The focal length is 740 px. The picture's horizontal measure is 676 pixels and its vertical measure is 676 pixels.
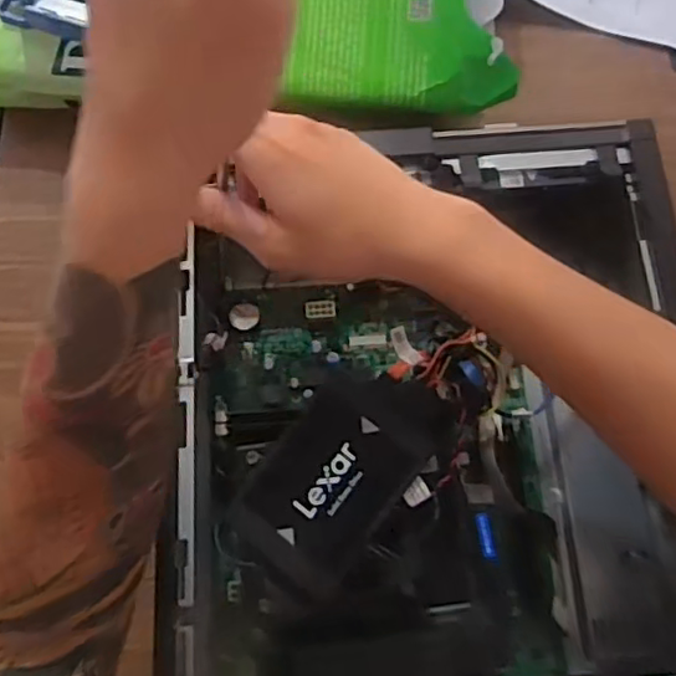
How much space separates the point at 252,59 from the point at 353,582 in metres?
0.29

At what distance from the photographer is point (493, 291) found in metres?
0.35

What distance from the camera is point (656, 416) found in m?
0.34

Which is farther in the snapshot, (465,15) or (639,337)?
(465,15)

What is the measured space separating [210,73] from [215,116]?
0.01 m

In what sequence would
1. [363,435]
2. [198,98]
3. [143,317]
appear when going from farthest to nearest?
1. [363,435]
2. [143,317]
3. [198,98]

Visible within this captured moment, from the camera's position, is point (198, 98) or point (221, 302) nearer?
point (198, 98)

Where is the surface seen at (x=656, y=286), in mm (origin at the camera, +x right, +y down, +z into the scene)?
(178, -29, 412)

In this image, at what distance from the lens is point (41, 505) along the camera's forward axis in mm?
266

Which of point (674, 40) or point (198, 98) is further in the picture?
point (674, 40)

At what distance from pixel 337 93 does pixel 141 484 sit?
30.5 cm

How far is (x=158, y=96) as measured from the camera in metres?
0.18

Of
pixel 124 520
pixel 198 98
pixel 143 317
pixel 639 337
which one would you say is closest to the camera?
pixel 198 98

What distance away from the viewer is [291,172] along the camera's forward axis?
336 mm

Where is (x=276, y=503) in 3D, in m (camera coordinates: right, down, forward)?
(-0.032, 0.086, 0.394)

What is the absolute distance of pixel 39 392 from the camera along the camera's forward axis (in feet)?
0.83

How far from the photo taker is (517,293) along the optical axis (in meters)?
0.35

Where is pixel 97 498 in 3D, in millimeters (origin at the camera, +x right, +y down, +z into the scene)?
(-89, 59, 277)

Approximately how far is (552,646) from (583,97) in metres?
0.40

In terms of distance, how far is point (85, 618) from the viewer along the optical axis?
1.014ft

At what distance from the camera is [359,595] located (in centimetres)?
39.0

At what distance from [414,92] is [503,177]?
0.10 metres

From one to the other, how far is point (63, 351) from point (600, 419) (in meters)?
0.24
